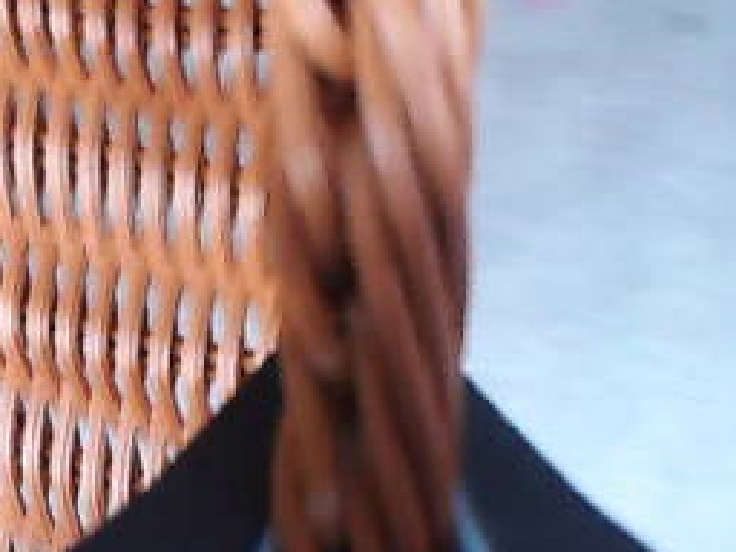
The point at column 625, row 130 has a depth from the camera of 12.9 inches.
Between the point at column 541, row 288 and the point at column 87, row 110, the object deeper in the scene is the point at column 541, row 288.
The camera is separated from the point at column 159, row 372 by 7.3 inches.
